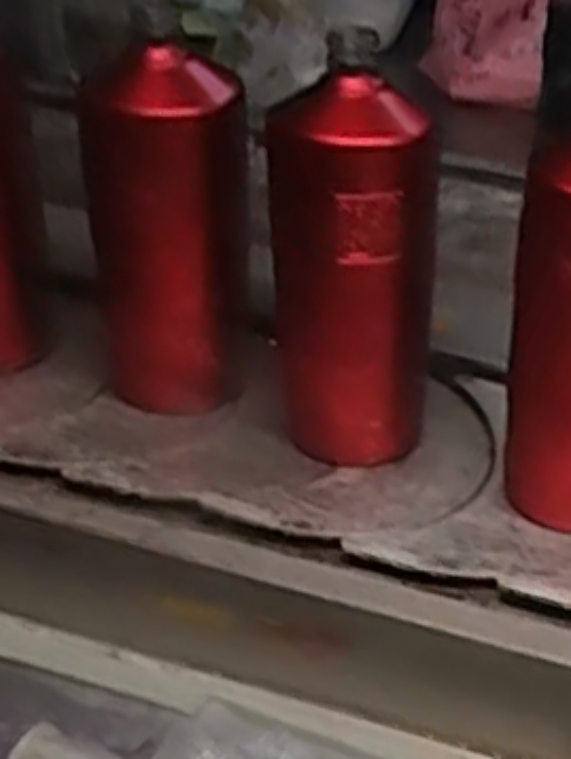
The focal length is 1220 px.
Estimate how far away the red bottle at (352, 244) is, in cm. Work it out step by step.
Endpoints: (346, 23), (372, 465)
Physical span ≈ 23.9 cm
Span in the image = √((372 - 346)² + (465 - 23)²) = 443 px
Distance = focal length · physical span / span in the image = 1220 · 23.9 / 443 = 65.8 cm
